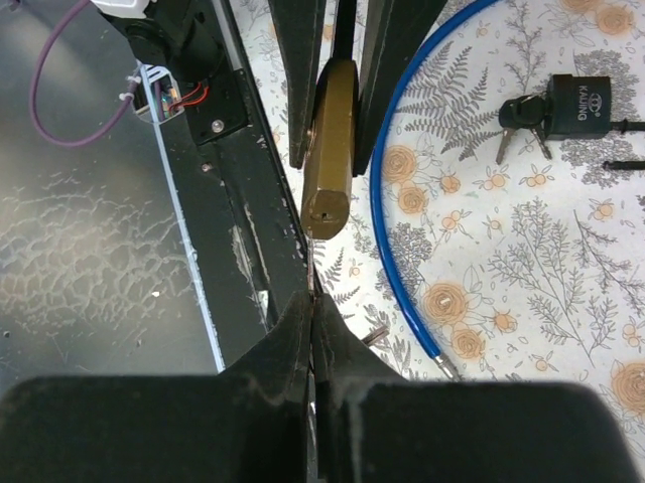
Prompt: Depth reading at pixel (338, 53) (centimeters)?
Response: 14.0 centimeters

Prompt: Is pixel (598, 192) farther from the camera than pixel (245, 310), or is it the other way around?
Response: pixel (245, 310)

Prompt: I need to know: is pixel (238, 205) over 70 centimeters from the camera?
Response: no

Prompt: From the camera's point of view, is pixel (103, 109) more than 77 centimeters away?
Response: no

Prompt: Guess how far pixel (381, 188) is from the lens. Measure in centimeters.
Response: 44.6 centimeters

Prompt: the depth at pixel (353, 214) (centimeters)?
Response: 45.0 centimeters

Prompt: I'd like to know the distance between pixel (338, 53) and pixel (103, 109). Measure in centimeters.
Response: 51.9 centimeters

